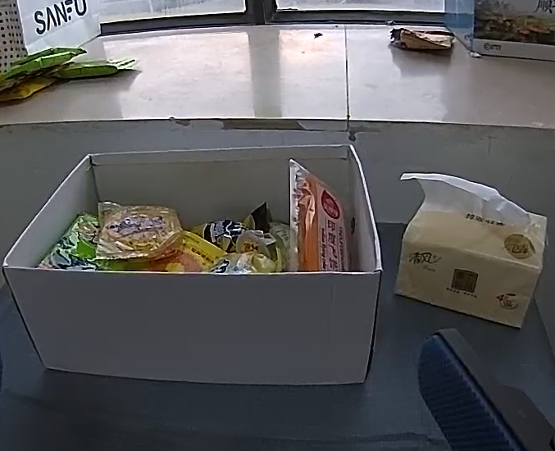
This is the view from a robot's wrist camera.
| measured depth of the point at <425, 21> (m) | 0.970 |
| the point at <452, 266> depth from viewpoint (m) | 0.439 |
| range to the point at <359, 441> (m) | 0.356 |
